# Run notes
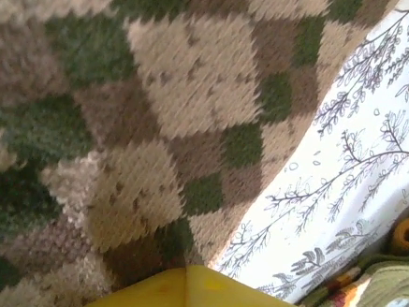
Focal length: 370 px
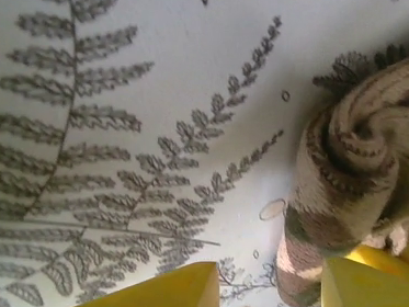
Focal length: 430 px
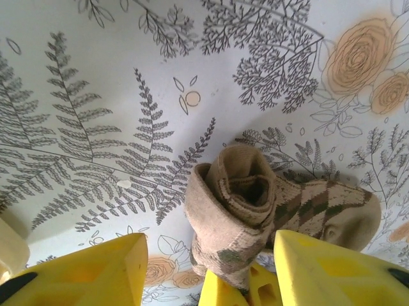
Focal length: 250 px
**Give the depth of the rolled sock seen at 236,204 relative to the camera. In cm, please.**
11.0 cm

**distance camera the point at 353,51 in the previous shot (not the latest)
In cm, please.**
8.0 cm

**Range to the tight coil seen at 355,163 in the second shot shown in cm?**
7.8 cm

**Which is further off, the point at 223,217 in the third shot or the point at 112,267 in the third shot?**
the point at 223,217 in the third shot

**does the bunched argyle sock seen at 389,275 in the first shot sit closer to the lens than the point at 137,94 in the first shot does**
no

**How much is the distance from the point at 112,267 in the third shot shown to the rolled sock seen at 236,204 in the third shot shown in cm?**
5.9 cm

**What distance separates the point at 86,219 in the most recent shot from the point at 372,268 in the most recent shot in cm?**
13.4 cm

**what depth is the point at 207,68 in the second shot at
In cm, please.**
6.5 cm

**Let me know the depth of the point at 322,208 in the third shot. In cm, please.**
17.0 cm

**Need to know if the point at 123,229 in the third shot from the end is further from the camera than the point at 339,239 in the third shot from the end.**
no

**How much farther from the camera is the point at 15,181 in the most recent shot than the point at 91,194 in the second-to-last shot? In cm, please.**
4.0 cm

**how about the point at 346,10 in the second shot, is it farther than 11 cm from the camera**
no

